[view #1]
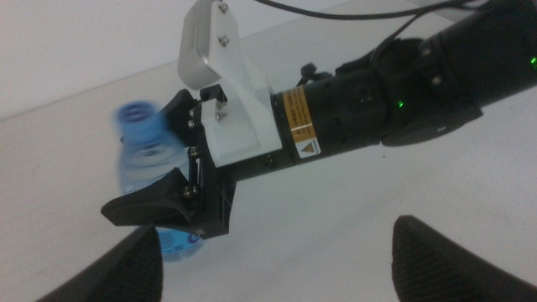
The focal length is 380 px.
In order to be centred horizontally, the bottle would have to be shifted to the right.
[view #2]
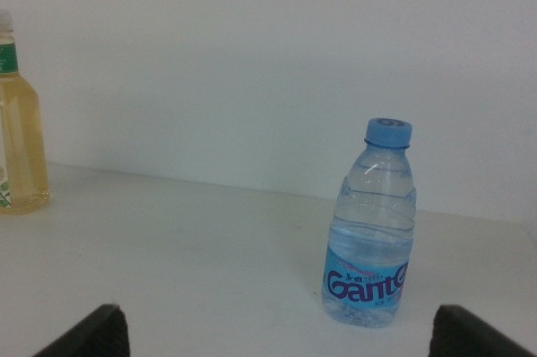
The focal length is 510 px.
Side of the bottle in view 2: right.
